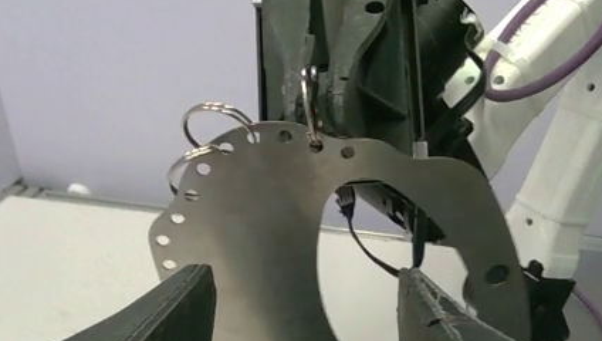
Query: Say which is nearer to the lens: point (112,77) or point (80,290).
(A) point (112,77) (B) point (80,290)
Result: (B) point (80,290)
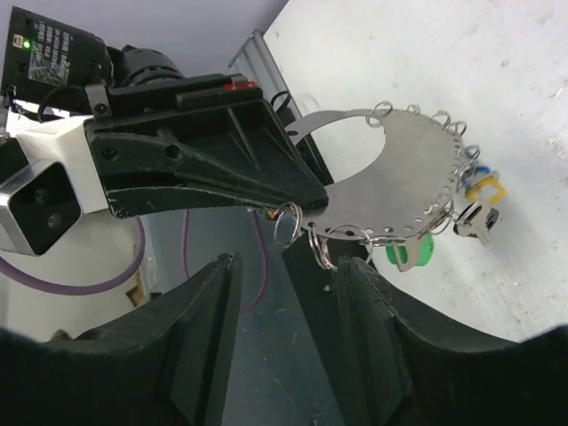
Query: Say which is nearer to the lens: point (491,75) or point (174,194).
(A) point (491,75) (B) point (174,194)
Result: (B) point (174,194)
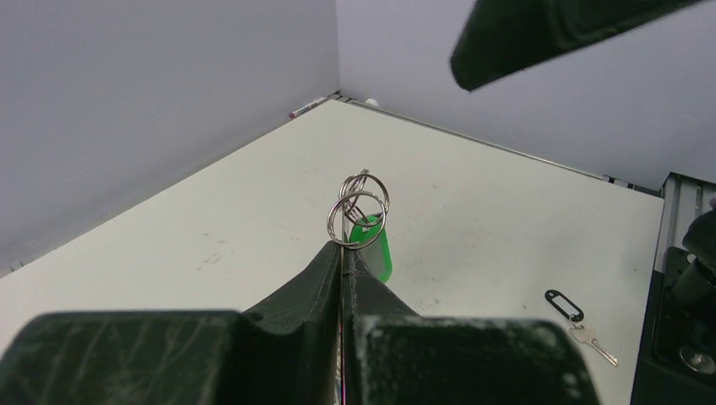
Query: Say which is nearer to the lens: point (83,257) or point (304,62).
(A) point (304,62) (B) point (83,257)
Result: (B) point (83,257)
